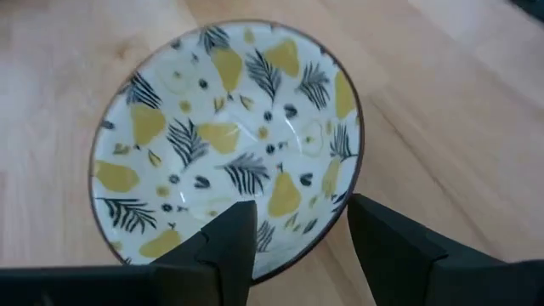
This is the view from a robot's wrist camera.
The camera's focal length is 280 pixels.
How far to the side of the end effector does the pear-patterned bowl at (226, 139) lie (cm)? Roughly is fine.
Just about 4 centimeters left.
